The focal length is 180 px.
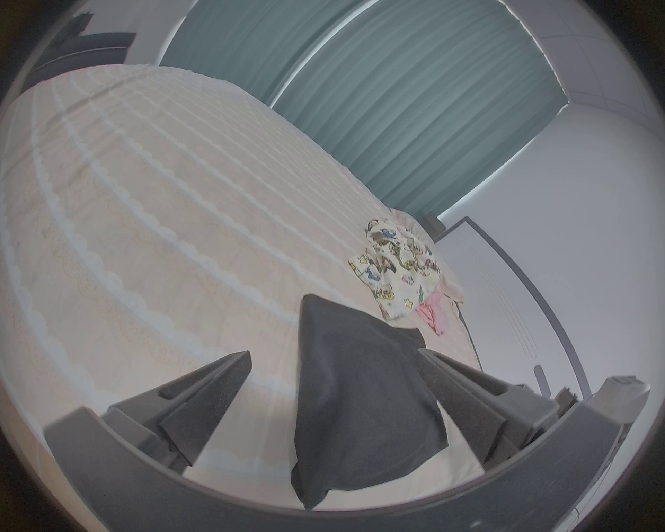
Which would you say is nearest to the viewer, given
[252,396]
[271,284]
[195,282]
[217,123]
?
[252,396]

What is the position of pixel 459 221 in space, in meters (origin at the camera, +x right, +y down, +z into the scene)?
(1.060, -0.376, 1.277)

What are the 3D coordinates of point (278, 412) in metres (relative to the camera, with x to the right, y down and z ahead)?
(-0.048, 0.132, 0.131)

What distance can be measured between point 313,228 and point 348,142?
1.342 meters

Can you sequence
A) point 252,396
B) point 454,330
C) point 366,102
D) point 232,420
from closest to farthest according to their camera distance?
1. point 232,420
2. point 252,396
3. point 454,330
4. point 366,102

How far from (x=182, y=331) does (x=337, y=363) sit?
0.477 ft

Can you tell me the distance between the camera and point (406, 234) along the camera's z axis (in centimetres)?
54.8

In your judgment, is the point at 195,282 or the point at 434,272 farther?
the point at 434,272

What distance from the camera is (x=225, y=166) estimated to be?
27.4 centimetres

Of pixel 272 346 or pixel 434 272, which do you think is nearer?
pixel 272 346

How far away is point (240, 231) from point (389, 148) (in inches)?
60.55

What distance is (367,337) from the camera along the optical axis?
22.4cm

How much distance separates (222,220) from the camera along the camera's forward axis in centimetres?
21.1

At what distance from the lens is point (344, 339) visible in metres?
0.197

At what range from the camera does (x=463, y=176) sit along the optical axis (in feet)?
4.336

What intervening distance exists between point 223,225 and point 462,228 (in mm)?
1581

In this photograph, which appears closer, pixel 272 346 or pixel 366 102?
pixel 272 346

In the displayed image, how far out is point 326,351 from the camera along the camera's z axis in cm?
17.3

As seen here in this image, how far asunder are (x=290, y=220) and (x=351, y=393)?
0.923 feet

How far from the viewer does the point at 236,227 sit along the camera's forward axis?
0.728 feet

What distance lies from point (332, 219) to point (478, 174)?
5.810 ft

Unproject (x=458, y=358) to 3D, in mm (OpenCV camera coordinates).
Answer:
(480, 348, 545)

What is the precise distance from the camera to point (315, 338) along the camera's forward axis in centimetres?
18.1
